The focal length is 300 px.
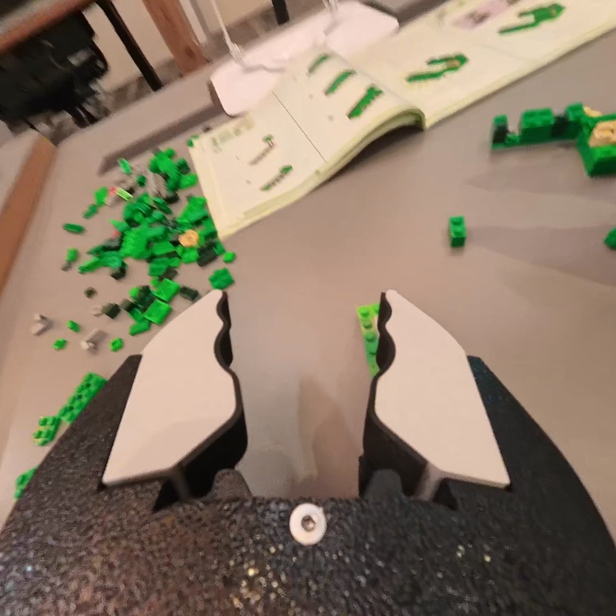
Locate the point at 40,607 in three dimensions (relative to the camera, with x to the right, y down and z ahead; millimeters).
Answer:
(-38, 43, 42)

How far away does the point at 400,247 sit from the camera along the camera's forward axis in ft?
0.652

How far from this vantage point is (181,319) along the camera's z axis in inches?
4.10

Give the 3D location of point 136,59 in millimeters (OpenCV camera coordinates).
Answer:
(-842, -1216, 1503)

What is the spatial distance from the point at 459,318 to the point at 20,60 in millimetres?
1866

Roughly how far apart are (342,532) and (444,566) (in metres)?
0.015

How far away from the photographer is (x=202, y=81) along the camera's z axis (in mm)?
463

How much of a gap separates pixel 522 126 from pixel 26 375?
1.324 ft

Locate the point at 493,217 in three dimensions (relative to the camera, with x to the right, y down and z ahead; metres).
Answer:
(0.115, -0.055, 0.190)

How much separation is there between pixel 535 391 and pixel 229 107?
424 mm

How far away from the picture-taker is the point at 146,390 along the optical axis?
7.7 cm

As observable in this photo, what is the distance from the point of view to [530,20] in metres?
0.285

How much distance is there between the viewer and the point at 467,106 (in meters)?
0.252

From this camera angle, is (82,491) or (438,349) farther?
(438,349)

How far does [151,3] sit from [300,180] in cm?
237.5

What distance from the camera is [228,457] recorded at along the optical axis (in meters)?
0.071

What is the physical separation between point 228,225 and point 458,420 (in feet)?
0.773

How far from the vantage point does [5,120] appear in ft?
5.743

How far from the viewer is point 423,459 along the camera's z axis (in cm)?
6.3
